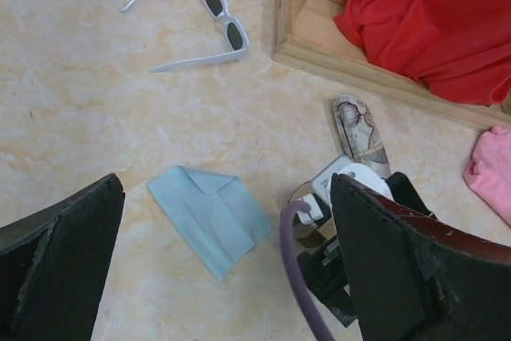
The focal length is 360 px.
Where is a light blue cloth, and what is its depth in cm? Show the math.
Pixel: (211, 207)
Endpoints: (181, 166), (243, 254)
Size in pixels = sqrt((243 - 181)**2 + (254 - 166)**2) = 108 px
Actual size ~ 12.8 cm
Distance from the camera = focal length * actual size / size in pixels = 360 * 12.8 / 108 = 42.7 cm
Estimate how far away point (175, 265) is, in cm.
38.8
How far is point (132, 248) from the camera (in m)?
0.381
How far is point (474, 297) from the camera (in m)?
0.062
